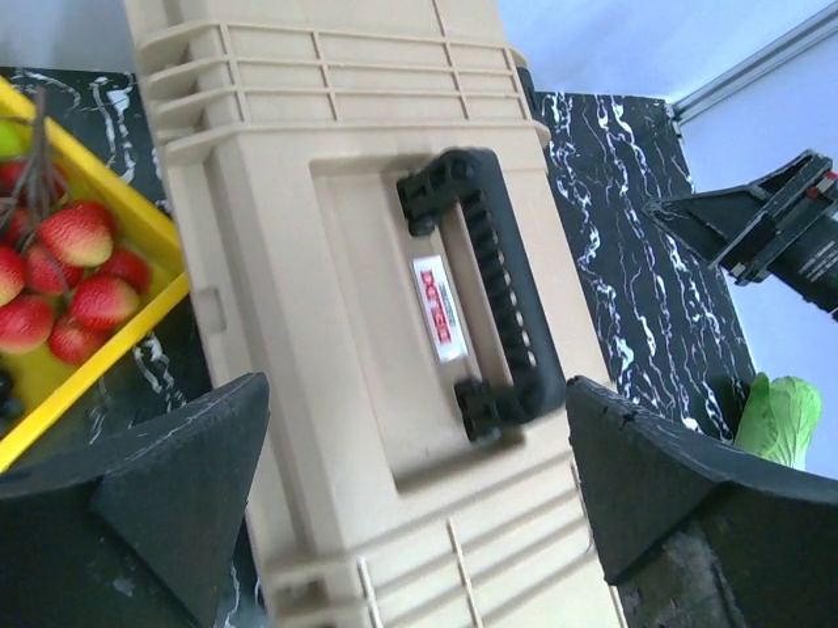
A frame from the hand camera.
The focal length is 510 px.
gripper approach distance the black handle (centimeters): 13
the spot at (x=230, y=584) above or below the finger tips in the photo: below
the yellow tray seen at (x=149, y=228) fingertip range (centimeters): 30
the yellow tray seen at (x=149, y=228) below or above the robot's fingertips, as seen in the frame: above
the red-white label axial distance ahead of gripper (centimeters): 12
